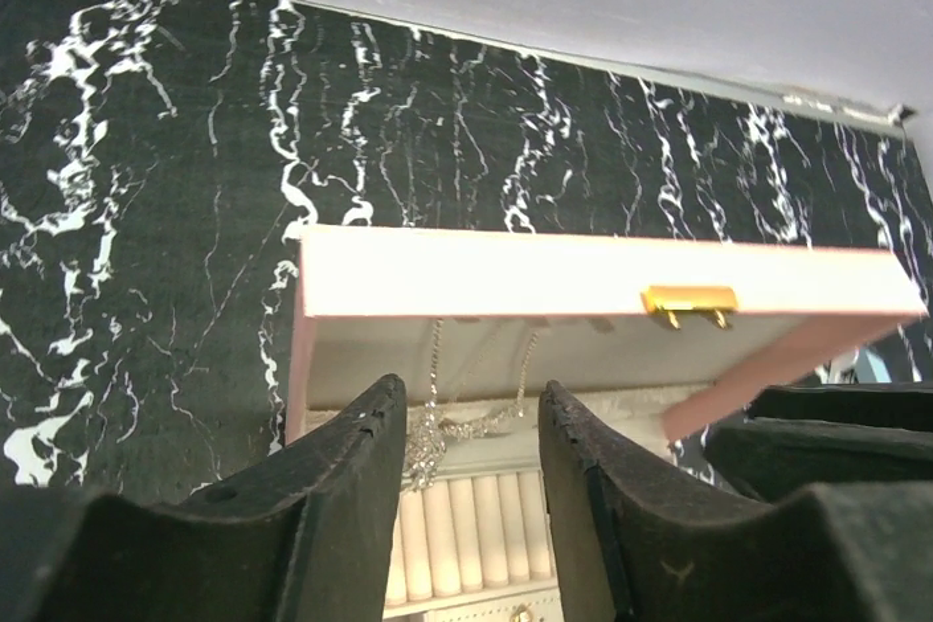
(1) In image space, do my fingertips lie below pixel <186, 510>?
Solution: no
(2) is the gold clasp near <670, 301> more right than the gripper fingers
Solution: yes
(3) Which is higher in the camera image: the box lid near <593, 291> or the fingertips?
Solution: the box lid near <593, 291>
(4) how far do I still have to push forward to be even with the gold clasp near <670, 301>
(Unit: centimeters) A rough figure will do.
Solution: 3 cm
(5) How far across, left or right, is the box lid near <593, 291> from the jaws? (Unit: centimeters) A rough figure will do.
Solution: right: 4 cm
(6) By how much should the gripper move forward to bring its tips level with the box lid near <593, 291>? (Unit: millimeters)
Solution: 31 mm
